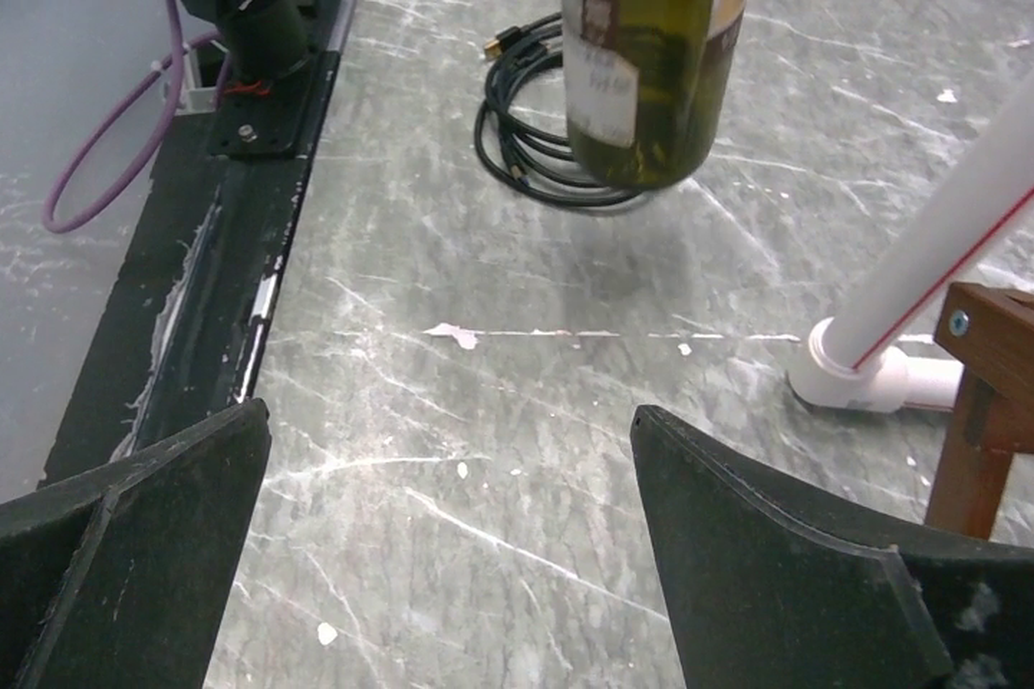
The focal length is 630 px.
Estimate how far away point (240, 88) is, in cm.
49.0
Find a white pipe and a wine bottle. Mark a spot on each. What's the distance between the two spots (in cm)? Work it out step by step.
White pipe: pixel (1007, 172), depth: about 17.2 cm
Wine bottle: pixel (648, 49), depth: about 24.6 cm
Difference in the image plane: about 10.5 cm
Depth difference = 24.6 - 17.2 = 7.4 cm
Distance = sqrt(difference in the image plane^2 + depth difference^2) = sqrt(10.5^2 + 7.4^2) = 12.8 cm
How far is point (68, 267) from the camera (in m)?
0.44
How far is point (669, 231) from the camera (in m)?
0.39
